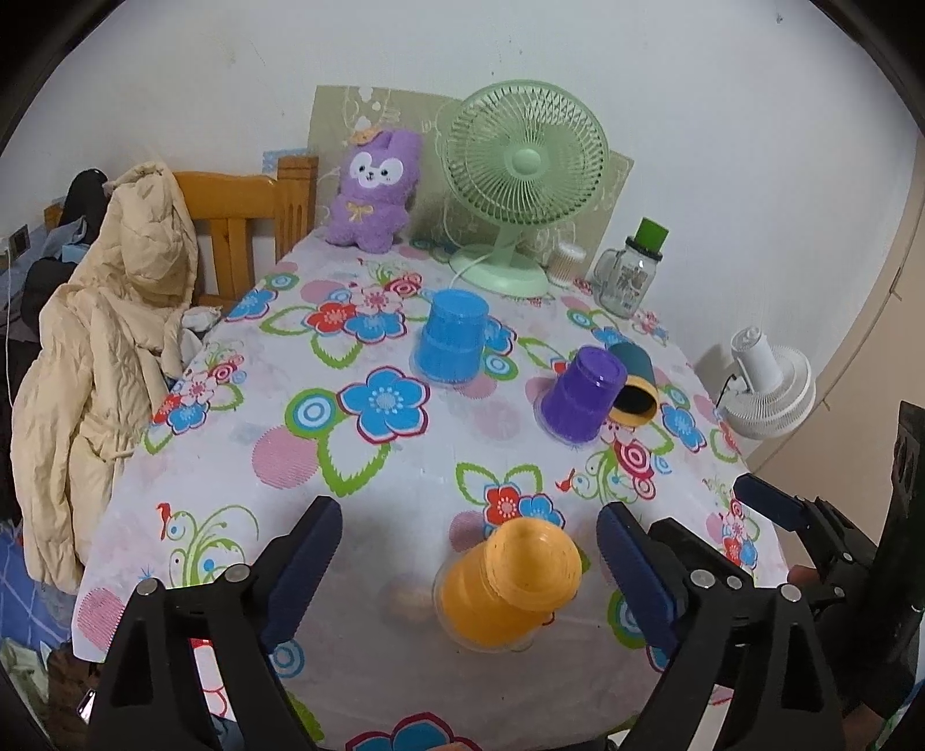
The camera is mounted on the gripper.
(1) To be horizontally centred in the wrist-camera photo, does the white fan at 756,418 need to move right or left?
Solution: left
(2) To get to the purple cup at 576,405, must the white fan at 756,418 move right or left in the picture?
Solution: left
(3) in the photo, does the green desk fan at 525,152 have to go down or up to get to the white fan at 756,418?
Solution: down
(4) Is the green desk fan at 525,152 closer to the camera or farther from it than the white fan at 756,418?
Solution: closer
(5) depth check: moving the blue cup at 448,356 to the white fan at 756,418, does it go closer to the camera or farther from it?
Solution: farther
(6) Which way must the green desk fan at 525,152 move to reach the white fan at 756,418, left or right?
Solution: right
(7) Which is it for the white fan at 756,418 to reach the purple cup at 576,405: farther from the camera, or closer to it?
Solution: closer
